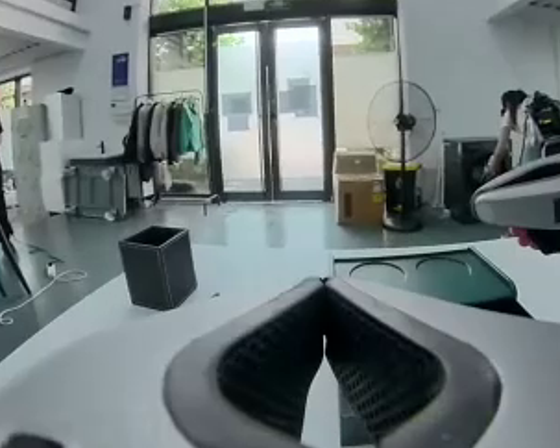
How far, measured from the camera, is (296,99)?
3.439 meters

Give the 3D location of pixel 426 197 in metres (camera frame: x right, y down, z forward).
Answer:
(1.832, -0.269, 3.245)

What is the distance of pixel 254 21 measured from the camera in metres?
3.076

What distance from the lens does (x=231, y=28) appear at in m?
3.209

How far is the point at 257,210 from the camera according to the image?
145.75 inches

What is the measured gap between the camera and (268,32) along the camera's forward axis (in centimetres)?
315.8

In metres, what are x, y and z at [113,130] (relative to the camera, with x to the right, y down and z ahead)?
(-2.450, -1.211, 3.659)

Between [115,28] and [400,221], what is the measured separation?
15.215 ft

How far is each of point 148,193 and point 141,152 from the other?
835 mm

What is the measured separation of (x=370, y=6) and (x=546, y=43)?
8.705 feet

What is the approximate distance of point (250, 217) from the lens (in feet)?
11.327

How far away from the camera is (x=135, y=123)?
327.4 centimetres

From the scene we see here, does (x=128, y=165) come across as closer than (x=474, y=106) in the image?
No

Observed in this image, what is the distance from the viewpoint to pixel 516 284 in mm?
437

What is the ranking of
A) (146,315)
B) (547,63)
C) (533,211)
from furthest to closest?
(547,63), (146,315), (533,211)

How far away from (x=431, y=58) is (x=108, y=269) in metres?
4.156

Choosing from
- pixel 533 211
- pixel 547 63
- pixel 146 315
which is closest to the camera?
pixel 533 211

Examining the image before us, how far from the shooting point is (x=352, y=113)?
3.391 meters

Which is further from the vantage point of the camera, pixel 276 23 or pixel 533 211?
pixel 276 23

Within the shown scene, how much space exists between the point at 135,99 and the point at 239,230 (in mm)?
2370

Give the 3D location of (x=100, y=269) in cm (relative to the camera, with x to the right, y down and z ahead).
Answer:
(-152.2, 44.9, 230.9)

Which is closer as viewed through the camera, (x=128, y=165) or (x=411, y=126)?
(x=411, y=126)

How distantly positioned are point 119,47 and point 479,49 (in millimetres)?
5053
